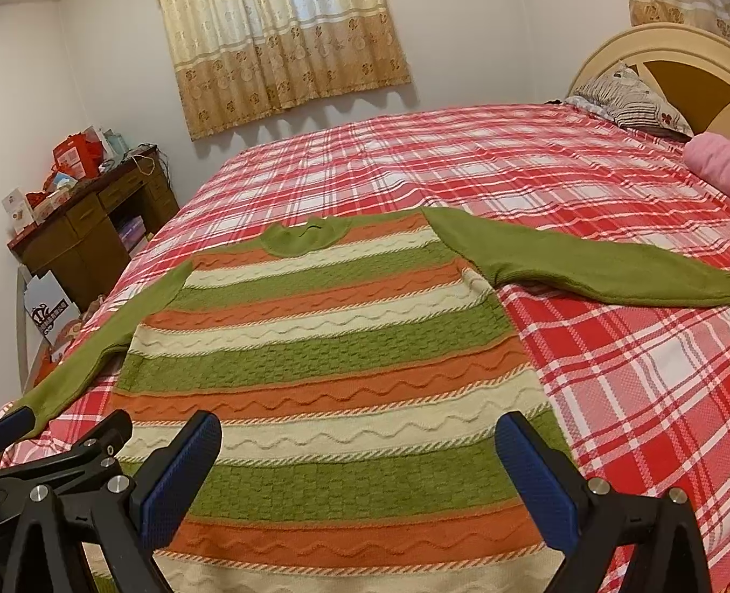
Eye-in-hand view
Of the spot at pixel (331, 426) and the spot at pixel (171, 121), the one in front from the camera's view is the spot at pixel (331, 426).
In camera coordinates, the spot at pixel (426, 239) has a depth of 15.4 inches.
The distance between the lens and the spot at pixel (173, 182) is 81.1 inches.
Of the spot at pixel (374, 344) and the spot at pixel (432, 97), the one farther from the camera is the spot at pixel (432, 97).
